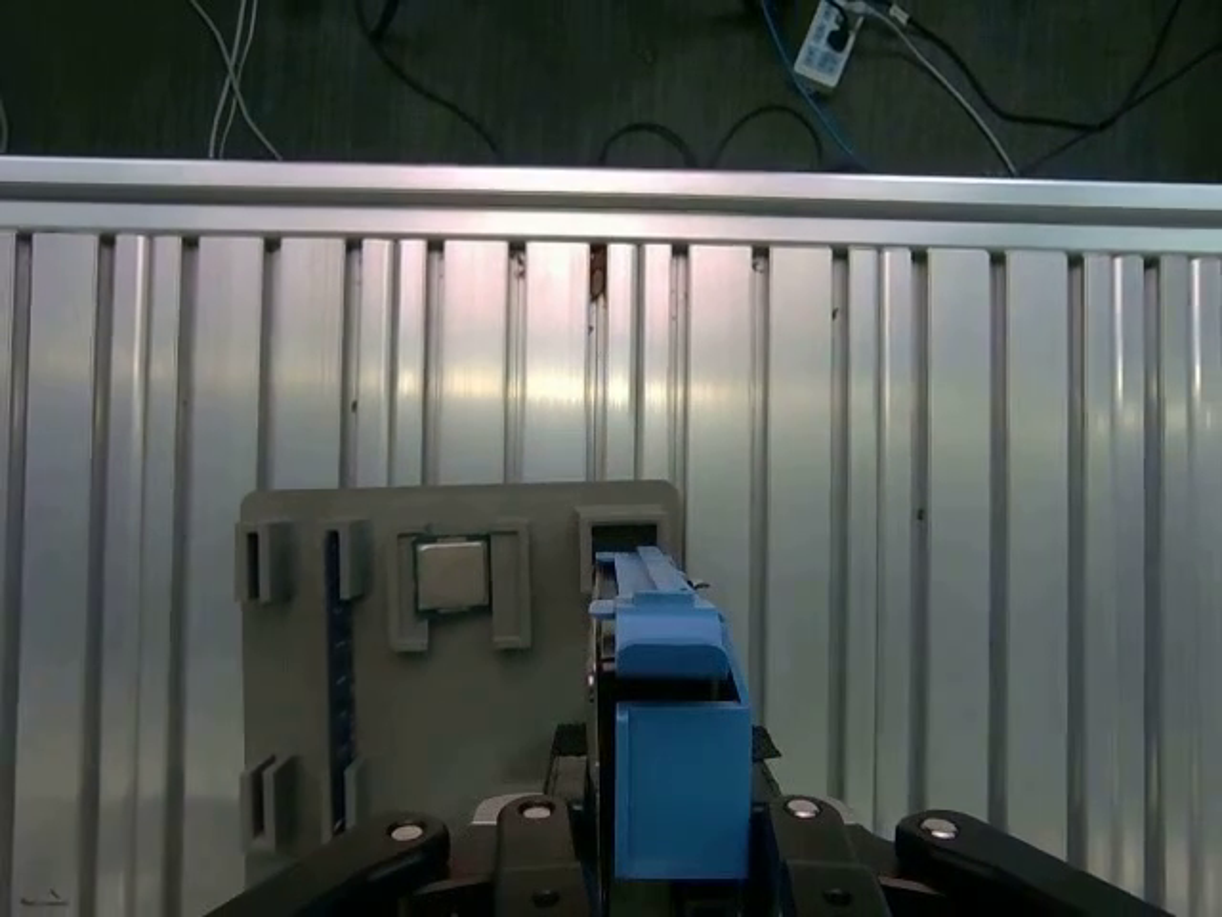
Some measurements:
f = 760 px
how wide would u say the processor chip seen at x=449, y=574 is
3.3 centimeters
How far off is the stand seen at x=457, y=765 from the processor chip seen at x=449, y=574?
9.1 centimeters
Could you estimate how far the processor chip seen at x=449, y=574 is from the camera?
34.7 centimeters
